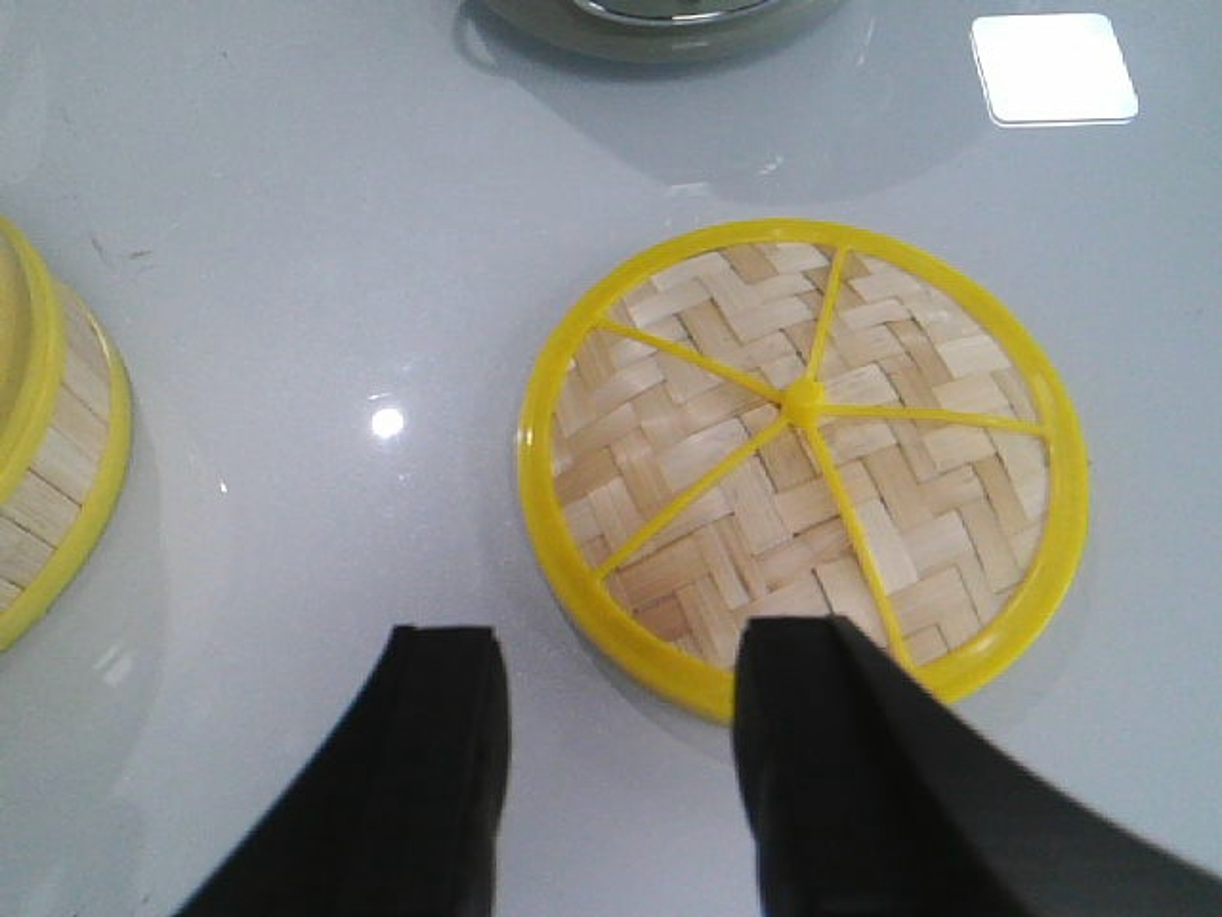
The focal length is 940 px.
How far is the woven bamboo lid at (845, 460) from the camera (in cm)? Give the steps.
Real span ~ 21.9 cm
Opposite edges: (522, 488), (1082, 441)
Span in the image = sqrt((1082 - 522)**2 + (488 - 441)**2) = 562 px
Distance = focal length * real span / span in the image = 940 * 21.9 / 562 = 36.6 cm
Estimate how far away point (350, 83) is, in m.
0.505
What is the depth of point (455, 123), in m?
0.489
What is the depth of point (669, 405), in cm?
36.8
